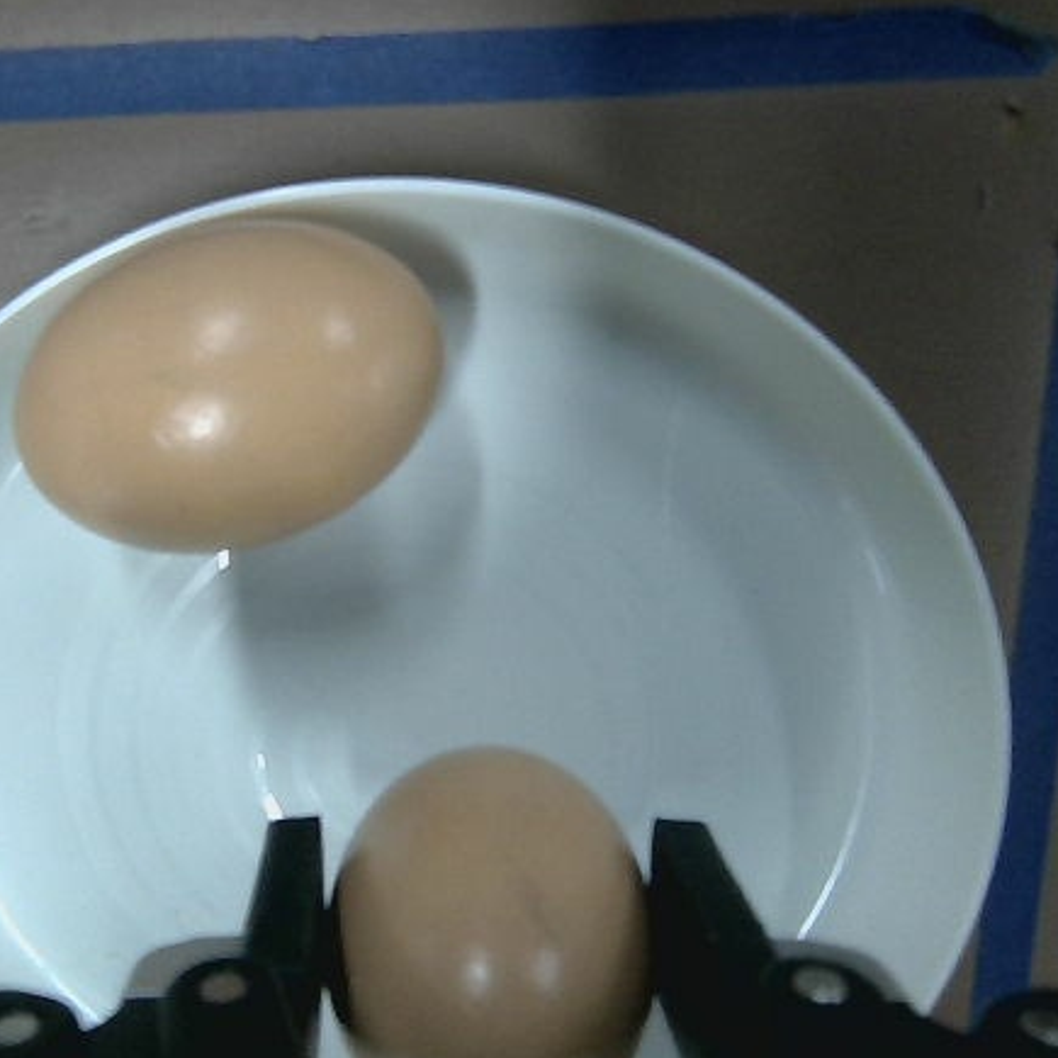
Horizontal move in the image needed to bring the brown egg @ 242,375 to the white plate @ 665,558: right.
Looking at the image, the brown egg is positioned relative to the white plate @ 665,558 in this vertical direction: up.
